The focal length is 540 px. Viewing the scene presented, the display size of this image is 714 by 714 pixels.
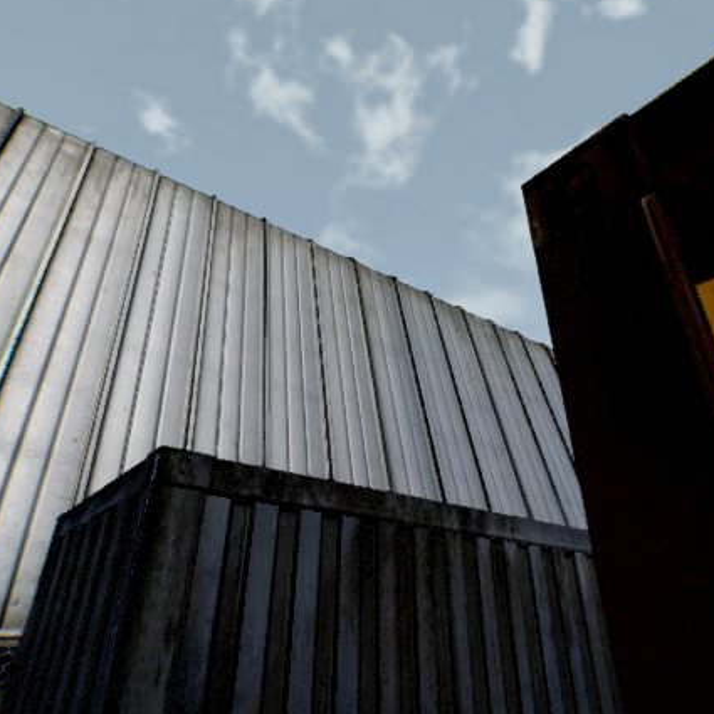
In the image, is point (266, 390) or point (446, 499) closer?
point (266, 390)

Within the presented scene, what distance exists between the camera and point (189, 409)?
9508 mm

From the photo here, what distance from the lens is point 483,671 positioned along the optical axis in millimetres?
3757

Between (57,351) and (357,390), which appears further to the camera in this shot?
(357,390)

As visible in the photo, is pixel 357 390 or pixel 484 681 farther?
pixel 357 390

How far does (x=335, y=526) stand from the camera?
11.3 feet

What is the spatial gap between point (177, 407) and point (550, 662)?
7.04m

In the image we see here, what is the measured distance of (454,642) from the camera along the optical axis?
3672 mm

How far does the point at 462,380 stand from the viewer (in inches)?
602

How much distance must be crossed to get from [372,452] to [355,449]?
439 mm

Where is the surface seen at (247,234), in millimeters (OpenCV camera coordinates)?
(-2723, -3072, 13140)

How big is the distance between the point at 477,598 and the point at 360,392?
337 inches

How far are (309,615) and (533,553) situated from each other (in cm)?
208

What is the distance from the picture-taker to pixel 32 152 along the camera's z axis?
34.4 ft

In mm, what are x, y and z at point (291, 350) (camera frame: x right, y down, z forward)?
(-1436, -178, 11828)

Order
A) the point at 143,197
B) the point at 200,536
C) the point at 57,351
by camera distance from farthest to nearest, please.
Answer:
the point at 143,197
the point at 57,351
the point at 200,536

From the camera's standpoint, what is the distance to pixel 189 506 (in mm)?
2888

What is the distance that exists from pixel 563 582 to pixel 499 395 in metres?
11.8

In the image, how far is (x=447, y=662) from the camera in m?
3.61

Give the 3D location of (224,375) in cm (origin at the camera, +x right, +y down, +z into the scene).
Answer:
(-253, 32, 1036)

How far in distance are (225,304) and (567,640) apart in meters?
8.93

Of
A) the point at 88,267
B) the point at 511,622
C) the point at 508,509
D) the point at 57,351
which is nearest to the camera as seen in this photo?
the point at 511,622

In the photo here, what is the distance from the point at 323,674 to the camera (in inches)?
122
